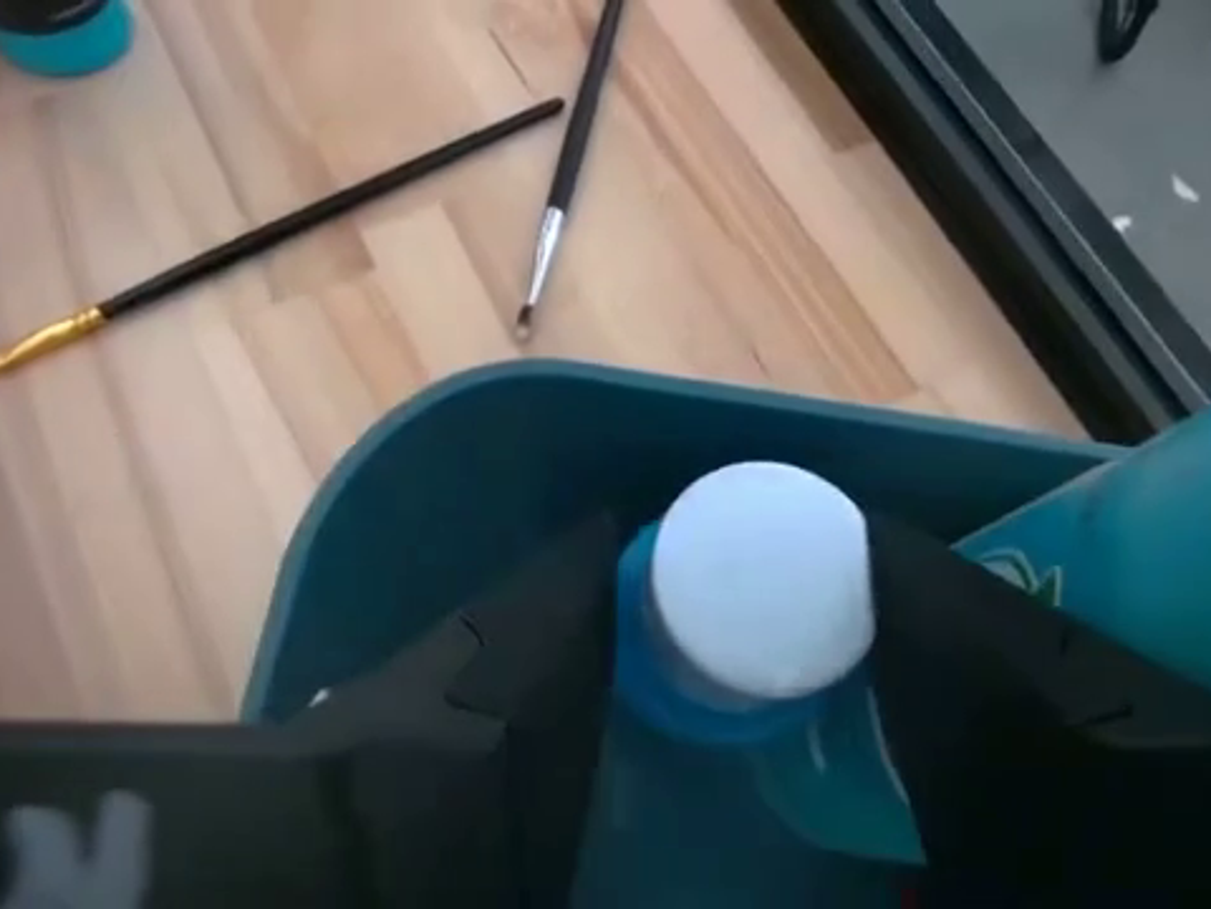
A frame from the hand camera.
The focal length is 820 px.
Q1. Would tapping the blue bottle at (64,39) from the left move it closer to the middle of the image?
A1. Yes

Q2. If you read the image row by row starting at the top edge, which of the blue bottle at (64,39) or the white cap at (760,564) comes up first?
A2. The blue bottle

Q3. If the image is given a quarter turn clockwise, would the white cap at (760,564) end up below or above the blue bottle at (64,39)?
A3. Below

